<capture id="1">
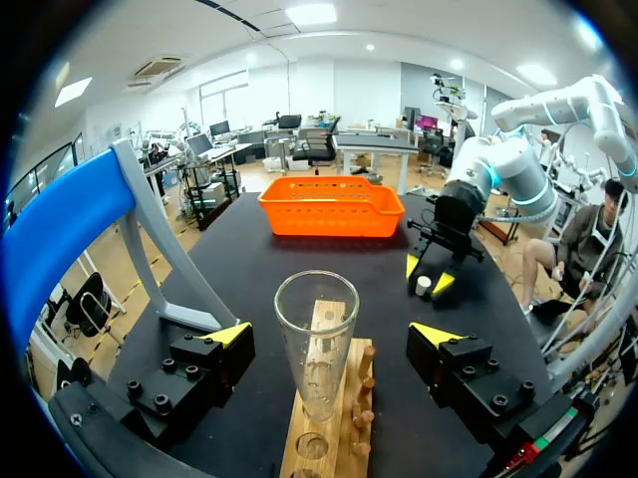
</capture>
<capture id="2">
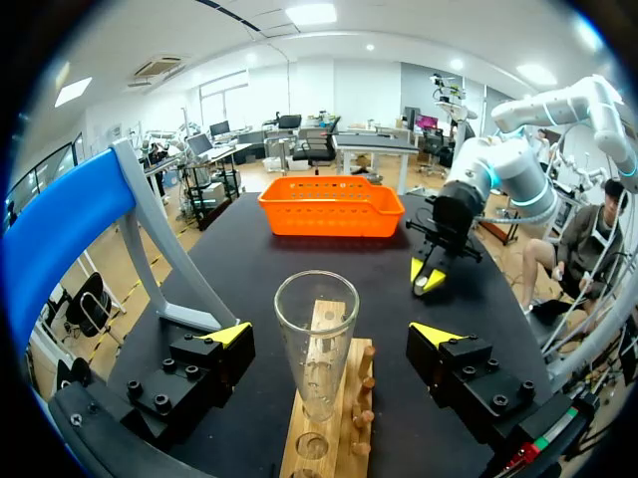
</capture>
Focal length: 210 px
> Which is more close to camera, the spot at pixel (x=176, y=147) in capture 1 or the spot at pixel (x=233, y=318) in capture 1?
The spot at pixel (x=233, y=318) in capture 1.
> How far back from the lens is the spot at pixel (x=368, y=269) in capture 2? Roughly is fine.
37cm.
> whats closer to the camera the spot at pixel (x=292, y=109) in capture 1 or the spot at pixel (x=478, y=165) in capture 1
The spot at pixel (x=478, y=165) in capture 1.
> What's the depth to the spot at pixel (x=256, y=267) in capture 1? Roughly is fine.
37cm.
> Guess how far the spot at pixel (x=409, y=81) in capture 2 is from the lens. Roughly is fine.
360cm.
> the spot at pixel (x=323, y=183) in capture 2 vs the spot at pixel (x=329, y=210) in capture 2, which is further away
The spot at pixel (x=323, y=183) in capture 2.
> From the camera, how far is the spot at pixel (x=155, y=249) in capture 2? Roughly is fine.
172cm.
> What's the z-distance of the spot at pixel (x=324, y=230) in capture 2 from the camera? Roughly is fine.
43cm.
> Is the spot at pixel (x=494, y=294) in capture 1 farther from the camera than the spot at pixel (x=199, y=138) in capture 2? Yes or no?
No.
